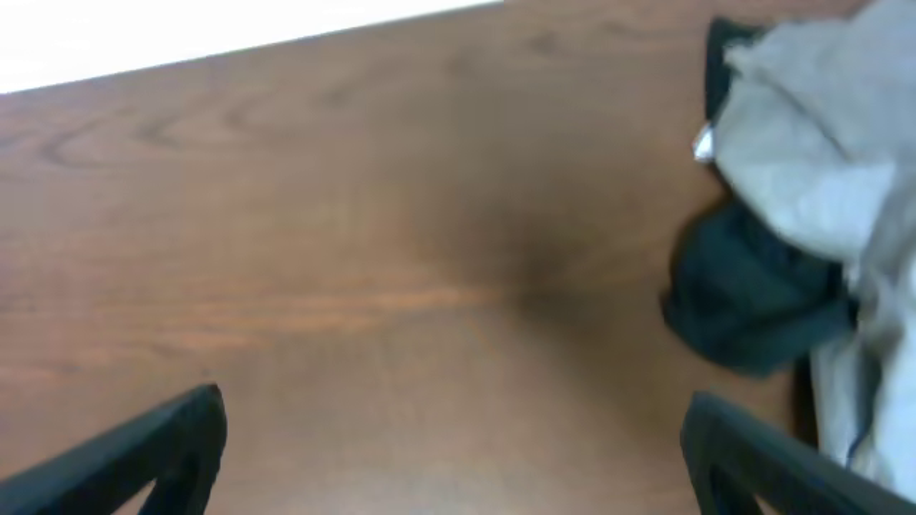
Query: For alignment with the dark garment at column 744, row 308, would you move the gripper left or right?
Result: Right
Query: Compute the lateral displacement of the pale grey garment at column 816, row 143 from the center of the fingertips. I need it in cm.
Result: Right by 26.0 cm
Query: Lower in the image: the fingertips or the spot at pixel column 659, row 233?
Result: The fingertips
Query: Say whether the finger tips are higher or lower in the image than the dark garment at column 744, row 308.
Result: Lower
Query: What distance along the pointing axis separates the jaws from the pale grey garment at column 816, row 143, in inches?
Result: Around 10.5 in
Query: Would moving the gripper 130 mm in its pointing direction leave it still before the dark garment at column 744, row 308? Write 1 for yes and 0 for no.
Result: 1
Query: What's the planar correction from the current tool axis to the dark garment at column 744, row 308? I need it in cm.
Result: Right by 20.6 cm and down by 9.9 cm
